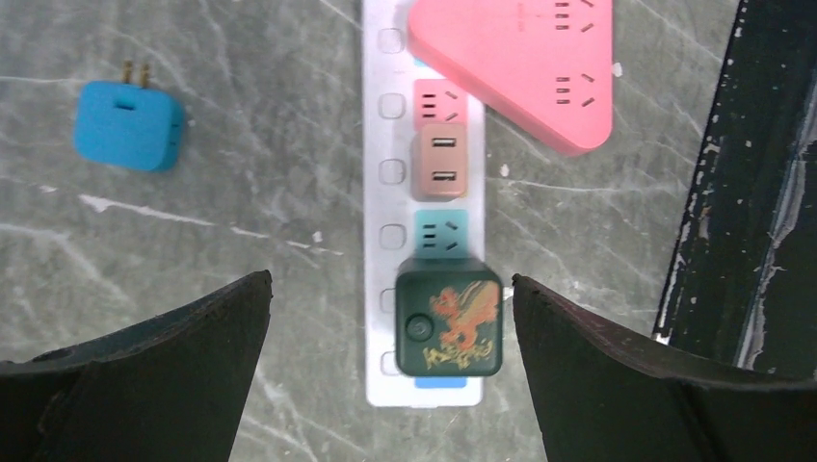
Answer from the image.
### Would a gripper starting at the left edge of the image have less or more risk of hitting the blue two-pin plug than one at the right edge?
more

### Is the blue two-pin plug in the direction the gripper goes when it moves left in the camera image?
yes

### Would the orange dragon have a bigger row number than the blue two-pin plug in an image array where row 0 is the top?
yes

